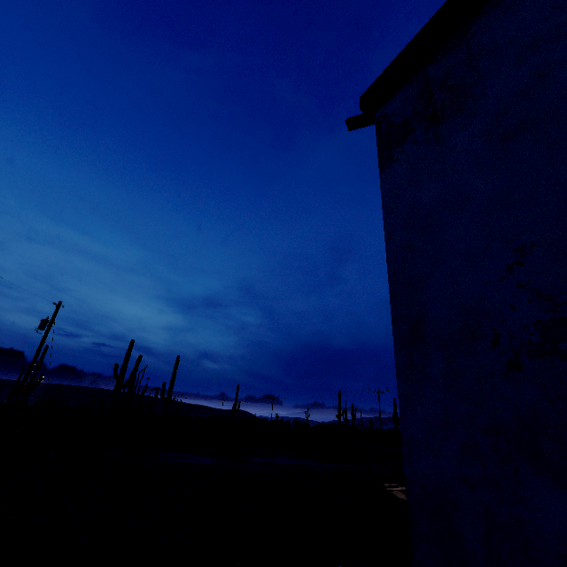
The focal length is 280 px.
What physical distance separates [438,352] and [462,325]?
175 mm

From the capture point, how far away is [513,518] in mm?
1014

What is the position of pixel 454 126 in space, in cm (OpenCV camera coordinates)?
(105, -97, 174)

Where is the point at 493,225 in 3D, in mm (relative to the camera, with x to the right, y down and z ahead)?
(1017, -280, 1370)

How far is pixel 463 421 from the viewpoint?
1.23m

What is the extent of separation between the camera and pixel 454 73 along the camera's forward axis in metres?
1.87

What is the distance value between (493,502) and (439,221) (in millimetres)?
1314

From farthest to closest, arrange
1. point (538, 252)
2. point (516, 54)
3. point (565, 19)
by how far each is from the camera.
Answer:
point (516, 54), point (565, 19), point (538, 252)

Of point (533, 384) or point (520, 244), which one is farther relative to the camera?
point (520, 244)

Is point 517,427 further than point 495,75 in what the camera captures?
No

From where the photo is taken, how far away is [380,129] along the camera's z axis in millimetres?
2383

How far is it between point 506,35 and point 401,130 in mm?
698

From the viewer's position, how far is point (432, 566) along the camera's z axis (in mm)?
1175

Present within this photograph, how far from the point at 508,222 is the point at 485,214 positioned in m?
0.12

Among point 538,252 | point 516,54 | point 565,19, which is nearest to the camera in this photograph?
point 538,252

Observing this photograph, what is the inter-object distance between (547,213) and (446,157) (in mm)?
716

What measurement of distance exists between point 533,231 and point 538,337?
46cm

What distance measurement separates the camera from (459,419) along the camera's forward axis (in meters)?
1.25

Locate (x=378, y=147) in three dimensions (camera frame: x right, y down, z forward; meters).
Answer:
(0.78, -1.12, 2.33)

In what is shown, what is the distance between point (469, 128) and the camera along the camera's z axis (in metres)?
1.64

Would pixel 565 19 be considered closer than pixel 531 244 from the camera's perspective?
No

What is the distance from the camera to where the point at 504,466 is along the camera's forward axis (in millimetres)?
1076

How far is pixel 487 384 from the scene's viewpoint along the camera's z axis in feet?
3.94
